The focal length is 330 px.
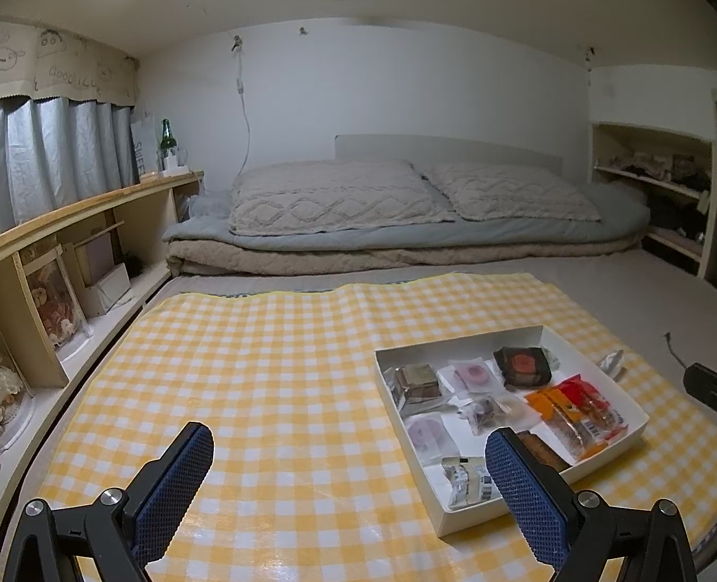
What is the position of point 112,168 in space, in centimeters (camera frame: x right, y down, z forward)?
(-85.7, -46.9, 91.6)

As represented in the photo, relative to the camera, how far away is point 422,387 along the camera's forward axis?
395 millimetres

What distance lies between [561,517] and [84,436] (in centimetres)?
46.5

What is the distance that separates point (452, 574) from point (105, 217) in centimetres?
112.0

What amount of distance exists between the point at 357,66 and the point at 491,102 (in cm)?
63.5

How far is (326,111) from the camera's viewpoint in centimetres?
123.6

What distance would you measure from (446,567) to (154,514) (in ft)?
0.79

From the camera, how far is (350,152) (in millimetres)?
1318

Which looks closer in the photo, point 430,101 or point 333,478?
point 333,478

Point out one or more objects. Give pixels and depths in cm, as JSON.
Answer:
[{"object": "yellow checked cloth", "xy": [294, 366], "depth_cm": 47.3}]

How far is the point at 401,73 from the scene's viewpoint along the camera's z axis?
122.1 cm

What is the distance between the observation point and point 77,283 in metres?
0.57

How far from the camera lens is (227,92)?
3.654 feet

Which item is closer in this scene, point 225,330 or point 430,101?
point 225,330

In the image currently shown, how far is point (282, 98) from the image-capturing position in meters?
1.18

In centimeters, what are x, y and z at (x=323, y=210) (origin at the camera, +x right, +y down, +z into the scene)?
(-10.0, -23.6, 97.0)

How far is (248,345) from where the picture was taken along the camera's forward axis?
1.724 feet

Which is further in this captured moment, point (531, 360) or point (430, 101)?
point (430, 101)
